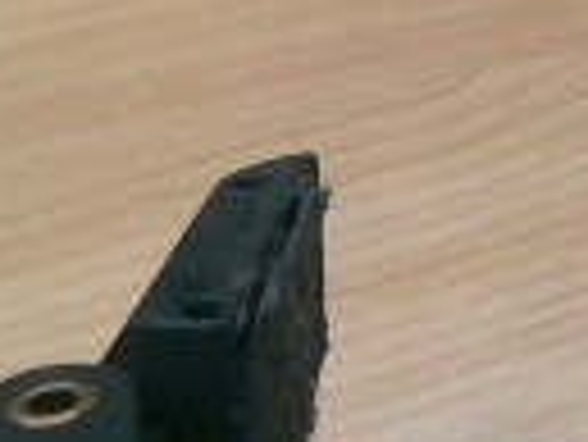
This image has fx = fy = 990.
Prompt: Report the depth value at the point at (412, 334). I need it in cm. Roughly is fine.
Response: about 17 cm

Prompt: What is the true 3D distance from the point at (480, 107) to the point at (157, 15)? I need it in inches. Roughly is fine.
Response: about 4 in

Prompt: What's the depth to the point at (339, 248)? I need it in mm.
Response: about 192 mm

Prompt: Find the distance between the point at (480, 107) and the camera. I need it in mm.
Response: about 213 mm

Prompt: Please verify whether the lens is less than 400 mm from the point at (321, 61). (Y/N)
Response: Y

